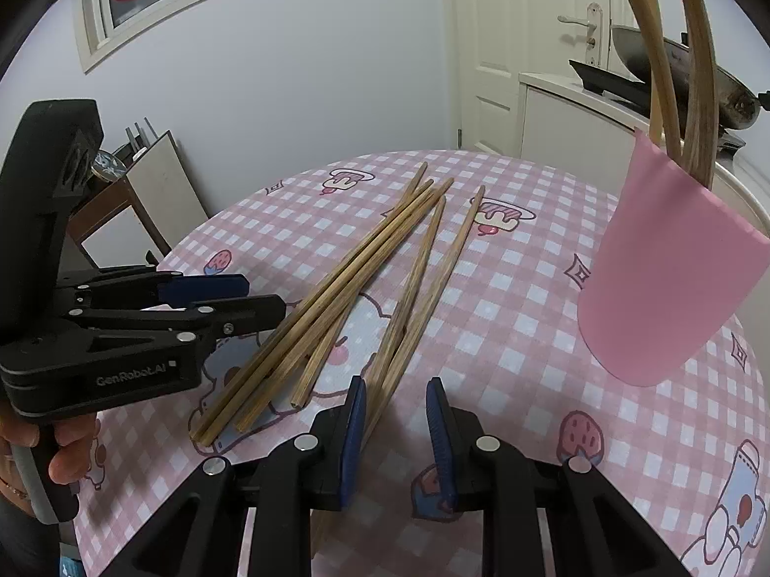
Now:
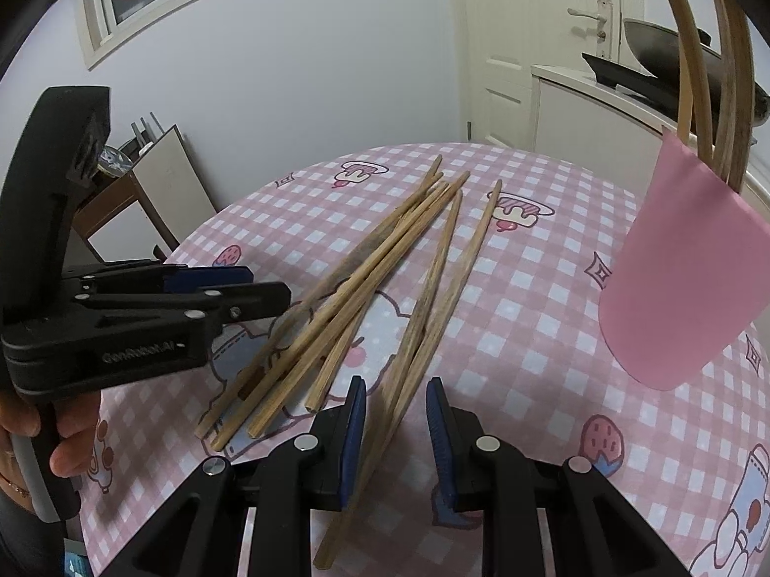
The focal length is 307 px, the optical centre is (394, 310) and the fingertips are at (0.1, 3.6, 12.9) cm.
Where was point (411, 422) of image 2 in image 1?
[391, 417]
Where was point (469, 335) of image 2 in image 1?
[448, 334]
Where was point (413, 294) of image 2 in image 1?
[394, 296]
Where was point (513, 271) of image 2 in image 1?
[493, 273]
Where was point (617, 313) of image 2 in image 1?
[596, 312]
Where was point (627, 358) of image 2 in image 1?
[606, 355]
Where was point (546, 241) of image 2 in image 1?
[527, 244]
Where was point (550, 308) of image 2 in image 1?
[528, 308]
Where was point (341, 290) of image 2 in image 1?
[326, 292]
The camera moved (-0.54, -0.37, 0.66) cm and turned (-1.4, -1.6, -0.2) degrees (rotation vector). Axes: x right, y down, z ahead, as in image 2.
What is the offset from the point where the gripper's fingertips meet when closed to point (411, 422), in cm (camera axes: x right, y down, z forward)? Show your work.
Same point in image 1: (391, 417)
Lens distortion: small
Corrected for the turn = (391, 417) rotated by (1.4, 1.6, 0.2) degrees = (399, 409)
Disparity in y = 409 - 422 = -13 px
Pixels from centre = 409 - 310 = 99 px
Depth = (focal length * move down - pixels from centre * move ahead) / disparity = (307 * (-0.37) - 99 * 0.66) / (-13) = (-113.59 - 65.34) / (-13) = -178.93 / (-13) = 13.8 cm
Right of the camera ~ 0.8 cm
Down from the camera ~ 5.3 cm
From the fingertips = (right, down, depth) - fingertips = (0.8, 5.3, 13.8) - (0.1, 3.6, 12.9) = (0.7, 1.7, 0.9) cm
Would the fingertips close on that exact spot? no
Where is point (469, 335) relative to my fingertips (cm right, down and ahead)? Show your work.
Same point in image 1: (448, 334)
Lens distortion: too large to triangulate
Depth ~ 15.2 cm
Right of the camera = (x - centre x) * depth / focal length = (469 - 394) * 15.2 / 307 = 3.7 cm
Down from the camera = (y - centre y) * depth / focal length = (335 - 310) * 15.2 / 307 = 1.2 cm
From the fingertips = (right, down, depth) - fingertips = (3.7, 1.2, 15.2) - (0.1, 3.6, 12.9) = (3.6, -2.4, 2.3) cm
Would the fingertips close on that exact spot? no
